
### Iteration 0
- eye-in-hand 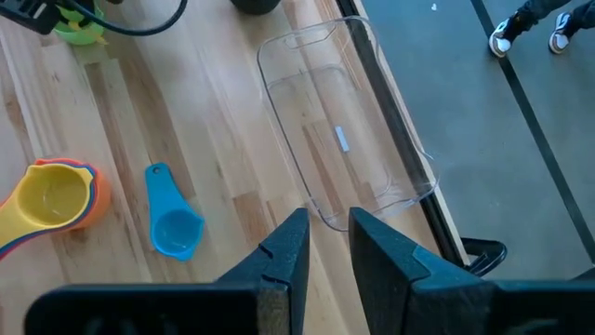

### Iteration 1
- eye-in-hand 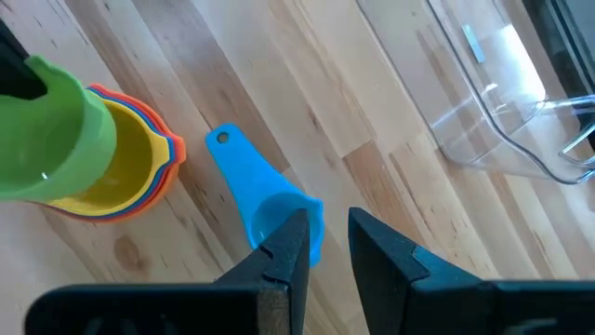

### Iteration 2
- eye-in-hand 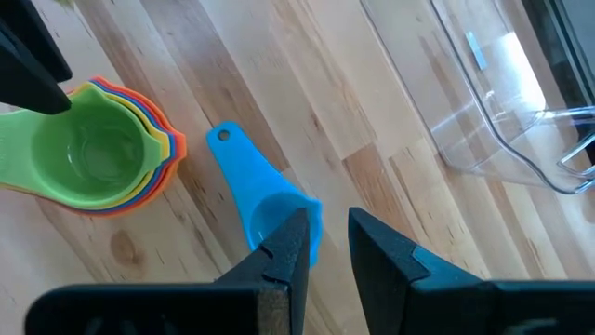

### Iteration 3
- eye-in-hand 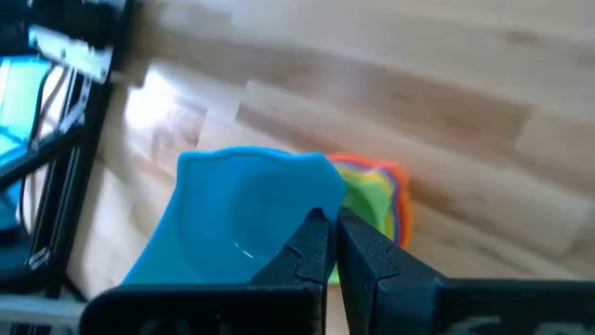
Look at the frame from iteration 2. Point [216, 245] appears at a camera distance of 26 centimetres.
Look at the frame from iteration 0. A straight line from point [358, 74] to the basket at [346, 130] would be 10 centimetres long.
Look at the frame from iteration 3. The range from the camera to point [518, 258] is 19 centimetres.
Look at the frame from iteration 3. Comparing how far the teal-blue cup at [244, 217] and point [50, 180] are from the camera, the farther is point [50, 180].
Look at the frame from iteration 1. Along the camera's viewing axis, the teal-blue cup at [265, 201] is 24 centimetres out.
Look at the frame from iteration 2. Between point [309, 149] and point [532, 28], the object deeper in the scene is point [532, 28].
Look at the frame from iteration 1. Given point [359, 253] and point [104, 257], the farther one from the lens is point [104, 257].
